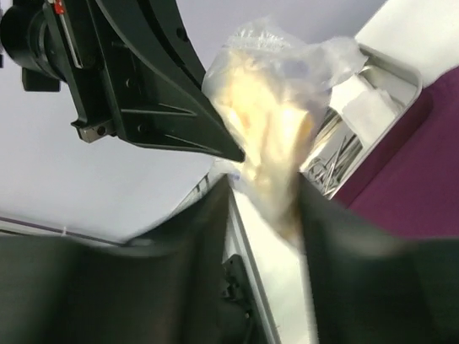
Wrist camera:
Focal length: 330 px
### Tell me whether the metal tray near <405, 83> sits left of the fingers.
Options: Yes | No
No

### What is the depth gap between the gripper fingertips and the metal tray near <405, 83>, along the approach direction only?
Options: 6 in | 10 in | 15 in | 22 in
10 in

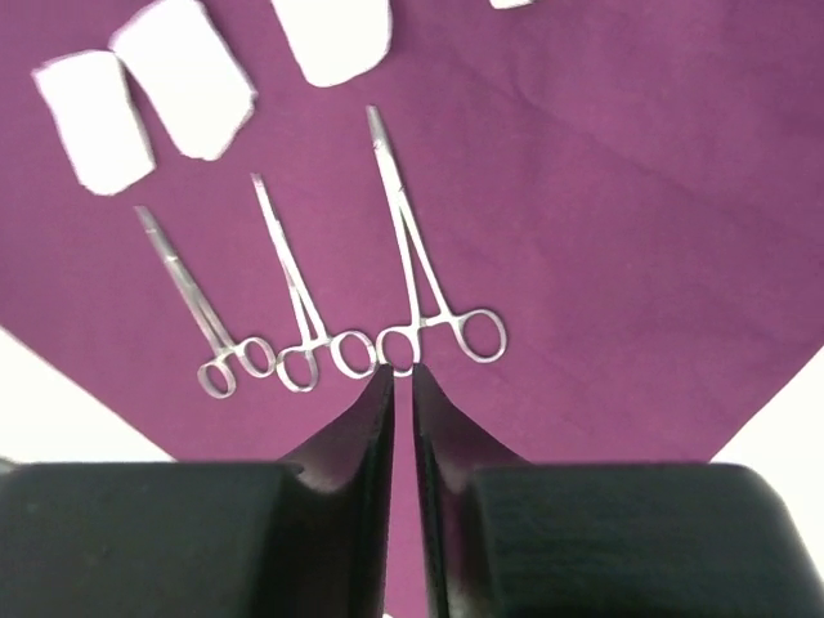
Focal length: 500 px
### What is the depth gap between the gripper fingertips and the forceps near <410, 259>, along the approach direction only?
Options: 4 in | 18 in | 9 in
4 in

